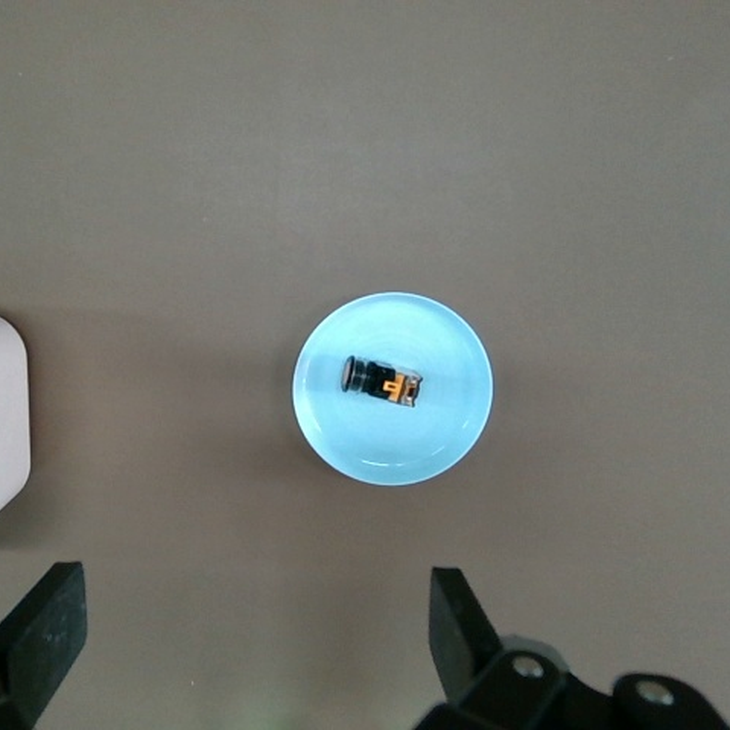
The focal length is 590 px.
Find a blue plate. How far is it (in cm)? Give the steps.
Location: (380, 441)
Opposite edges: (323, 458), (461, 319)
Span in the image = sqrt((461 - 323)^2 + (458 - 319)^2) = 196 px
Actual span ≈ 18.3 cm
Distance = focal length * actual span / span in the image = 590 * 18.3 / 196 = 55.1 cm
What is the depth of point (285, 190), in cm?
54.7
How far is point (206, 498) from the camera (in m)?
0.60
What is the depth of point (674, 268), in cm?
53.7
